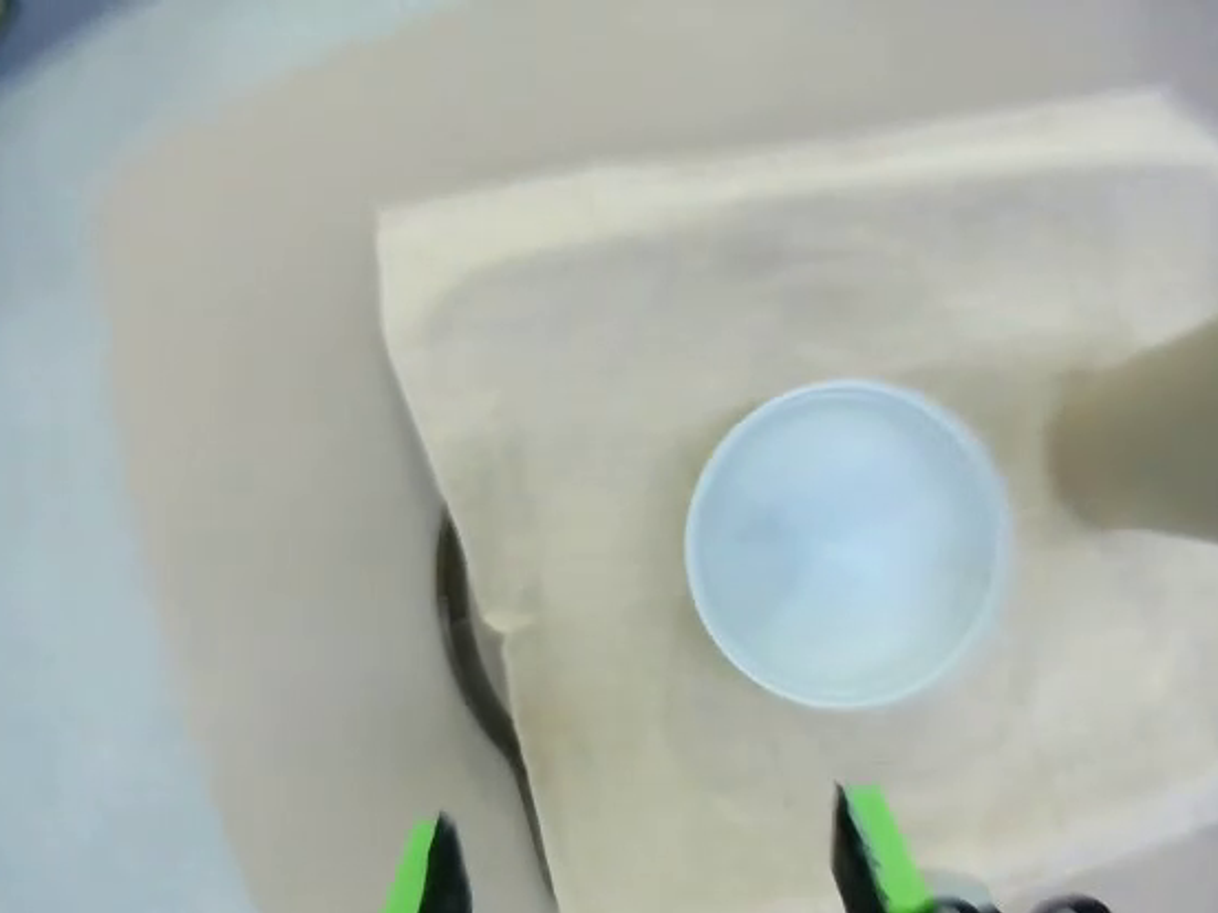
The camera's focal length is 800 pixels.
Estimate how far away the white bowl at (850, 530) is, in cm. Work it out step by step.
True span ≈ 12.9 cm
Edge pixels: (848, 382), (848, 709)
Apparent span = 709 - 382 = 327 px
Depth = focal length * true span / apparent span = 800 * 12.9 / 327 = 31.6 cm
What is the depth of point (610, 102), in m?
0.315
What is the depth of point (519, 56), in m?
0.313
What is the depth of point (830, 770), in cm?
32.4
